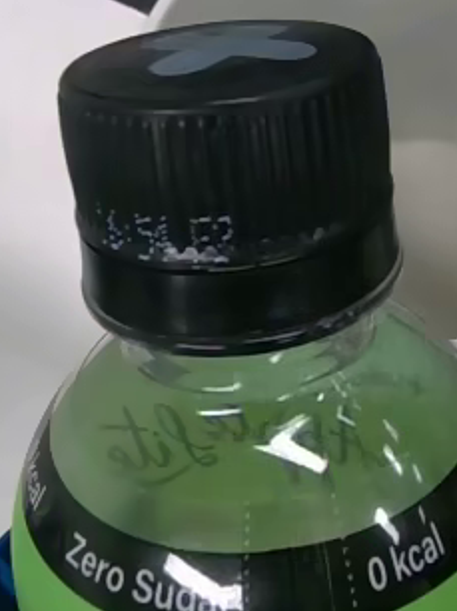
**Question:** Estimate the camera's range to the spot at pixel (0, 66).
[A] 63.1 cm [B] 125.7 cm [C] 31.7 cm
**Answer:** A

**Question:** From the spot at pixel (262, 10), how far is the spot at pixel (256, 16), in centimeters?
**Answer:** 0.4 cm.

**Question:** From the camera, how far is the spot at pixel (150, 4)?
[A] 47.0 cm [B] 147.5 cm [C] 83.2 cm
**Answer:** B

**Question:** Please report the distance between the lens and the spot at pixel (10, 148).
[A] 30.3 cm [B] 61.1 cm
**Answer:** B

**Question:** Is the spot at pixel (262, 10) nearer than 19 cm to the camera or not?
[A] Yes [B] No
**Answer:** B

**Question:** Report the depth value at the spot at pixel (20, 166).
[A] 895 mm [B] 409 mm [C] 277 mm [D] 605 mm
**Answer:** D

